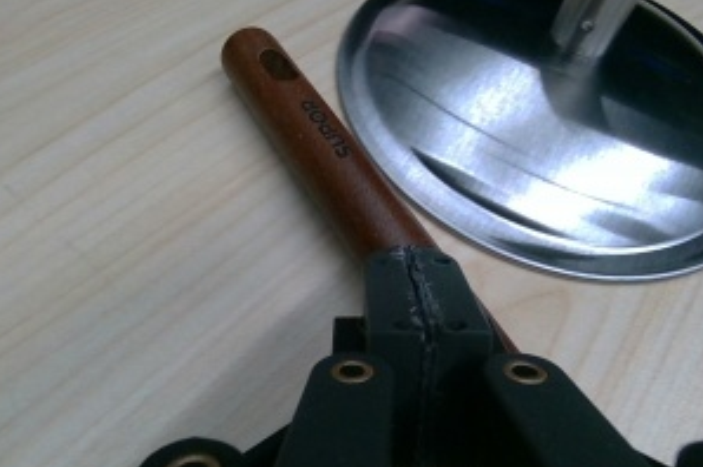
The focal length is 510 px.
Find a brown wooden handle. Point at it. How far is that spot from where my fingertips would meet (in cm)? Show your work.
Where the fingertips would meet: pixel (404, 291), depth ≈ 11.4 cm
Brown wooden handle: pixel (322, 152), depth ≈ 11.8 cm
Forward = object depth − fingertip depth = 11.8 − 11.4 = 0.4 cm
Right of the fingertips ≈ -1.9 cm
Down from the fingertips ≈ -3.2 cm
Distance = √(forward² + right² + down²) = √(0.4² + (-1.9)² + (-3.2)²) = 3.7 cm
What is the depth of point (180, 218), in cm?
13.5
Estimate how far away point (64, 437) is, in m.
0.11
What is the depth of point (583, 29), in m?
0.15
